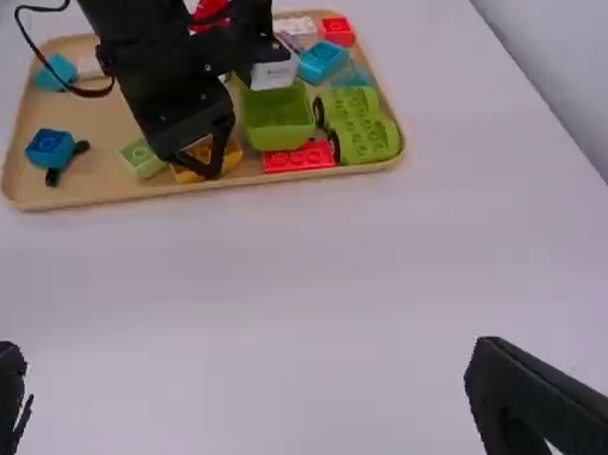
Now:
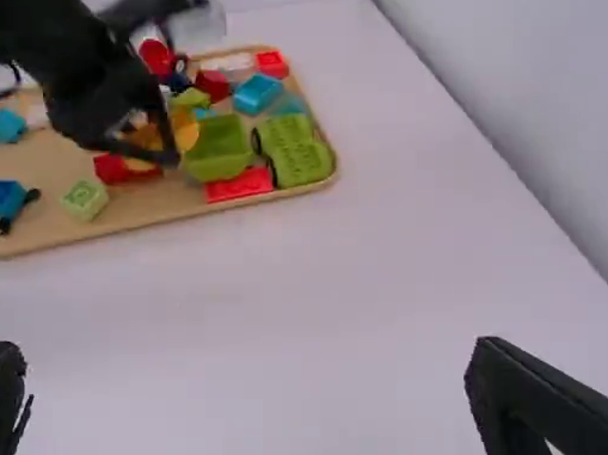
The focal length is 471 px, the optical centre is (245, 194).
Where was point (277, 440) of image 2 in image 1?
[330, 428]
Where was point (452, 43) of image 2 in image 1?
[537, 24]
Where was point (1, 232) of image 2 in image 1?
[49, 183]
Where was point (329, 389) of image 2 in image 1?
[386, 381]
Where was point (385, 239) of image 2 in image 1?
[452, 228]
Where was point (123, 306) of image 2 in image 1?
[173, 271]
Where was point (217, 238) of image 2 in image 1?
[274, 210]
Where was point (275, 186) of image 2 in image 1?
[338, 162]
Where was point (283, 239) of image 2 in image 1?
[343, 218]
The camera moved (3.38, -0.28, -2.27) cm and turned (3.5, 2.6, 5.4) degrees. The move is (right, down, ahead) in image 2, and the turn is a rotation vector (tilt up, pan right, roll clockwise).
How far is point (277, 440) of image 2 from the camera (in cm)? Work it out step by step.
Same point in image 1: (330, 428)
Lens distortion: small
Corrected for the turn = (330, 428) rotated by (-3.5, -2.6, -5.4) degrees = (334, 454)
Parallax in x = 334 - 277 = 57 px
Pixels from centre = 334 - 245 = 89 px
Depth = (focal length · move right - pixels from centre · move ahead) / parallax = (471 · 3.38 - 89 · (-2.27)) / 57 = (1591.98 - (-202.03)) / 57 = 1794.01 / 57 = 31.5 cm
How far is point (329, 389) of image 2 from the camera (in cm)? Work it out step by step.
Same point in image 1: (386, 381)
Lens distortion: small
Corrected for the turn = (386, 381) rotated by (-3.5, -2.6, -5.4) degrees = (385, 399)
Parallax in x = 385 - 329 = 56 px
Pixels from centre = 385 - 245 = 140 px
Depth = (focal length · move right - pixels from centre · move ahead) / parallax = (471 · 3.38 - 140 · (-2.27)) / 56 = (1591.98 - (-317.8)) / 56 = 1909.78 / 56 = 34.1 cm
